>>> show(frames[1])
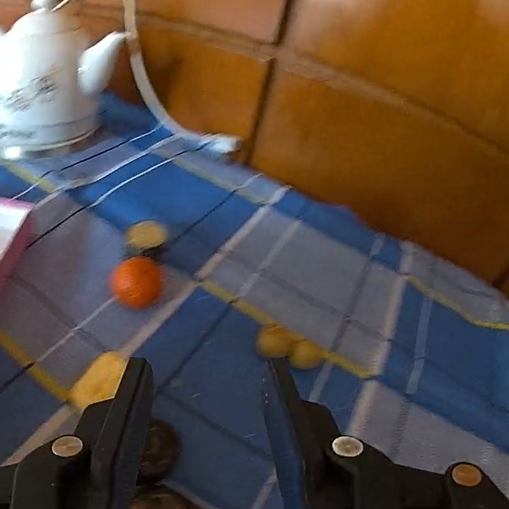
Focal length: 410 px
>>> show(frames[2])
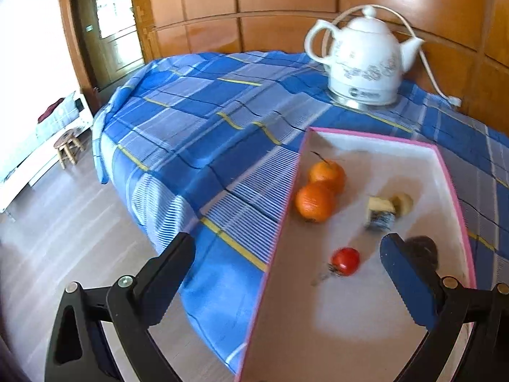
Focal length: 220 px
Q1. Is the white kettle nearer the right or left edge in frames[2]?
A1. Right

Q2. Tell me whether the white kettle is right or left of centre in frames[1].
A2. Left

